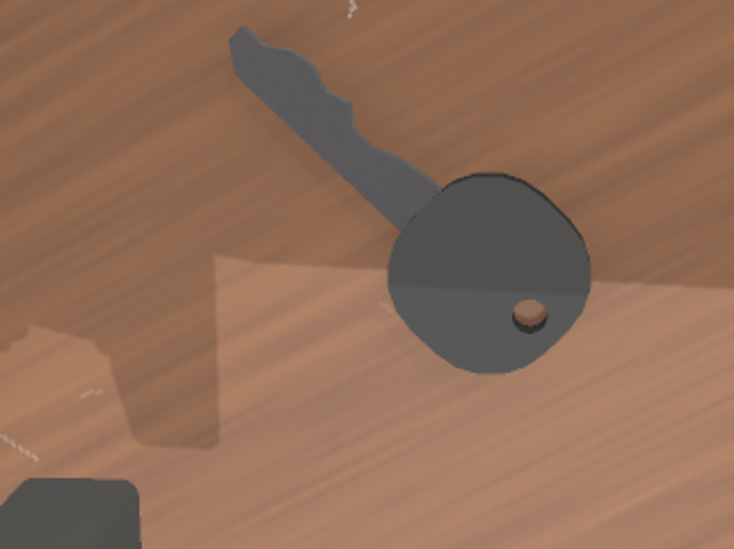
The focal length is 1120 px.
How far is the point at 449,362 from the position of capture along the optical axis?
0.13 meters

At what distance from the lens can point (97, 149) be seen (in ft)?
0.43

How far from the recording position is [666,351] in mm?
126

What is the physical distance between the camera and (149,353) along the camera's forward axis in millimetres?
136

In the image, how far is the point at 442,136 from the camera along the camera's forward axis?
12.5cm

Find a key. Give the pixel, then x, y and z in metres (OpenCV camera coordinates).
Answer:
(444, 232), at (0.009, -0.005, 0.124)

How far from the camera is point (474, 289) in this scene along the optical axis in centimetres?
12.5

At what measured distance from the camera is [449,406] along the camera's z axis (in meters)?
0.13

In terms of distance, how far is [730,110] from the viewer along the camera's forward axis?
11.9cm
